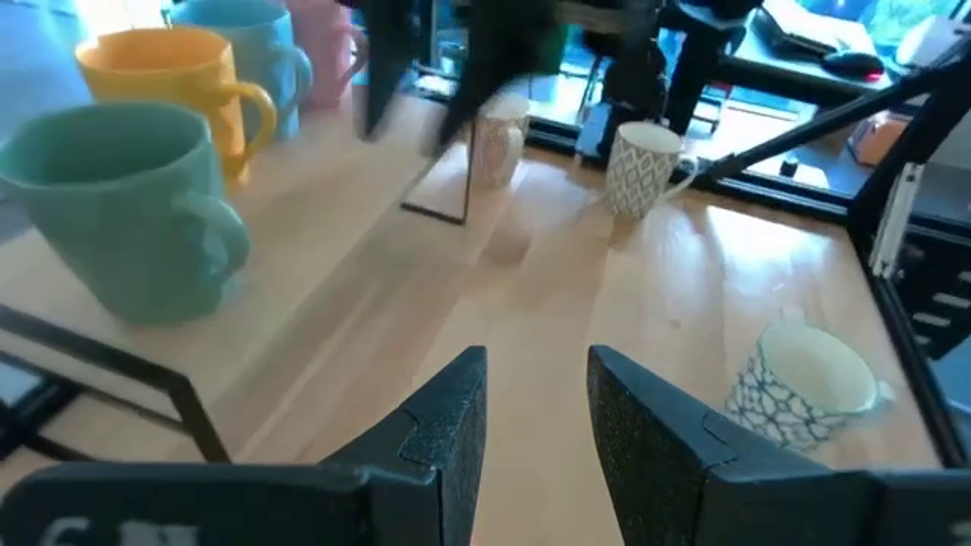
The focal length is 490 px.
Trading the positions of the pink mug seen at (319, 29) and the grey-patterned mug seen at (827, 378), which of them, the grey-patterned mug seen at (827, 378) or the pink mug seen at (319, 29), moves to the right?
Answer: the pink mug
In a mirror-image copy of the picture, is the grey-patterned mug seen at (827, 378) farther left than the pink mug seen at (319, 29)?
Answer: yes
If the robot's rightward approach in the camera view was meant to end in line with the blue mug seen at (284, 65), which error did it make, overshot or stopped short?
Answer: overshot
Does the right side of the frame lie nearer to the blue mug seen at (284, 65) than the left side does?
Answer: no
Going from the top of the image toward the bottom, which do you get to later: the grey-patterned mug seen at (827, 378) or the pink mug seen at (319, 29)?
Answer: the grey-patterned mug
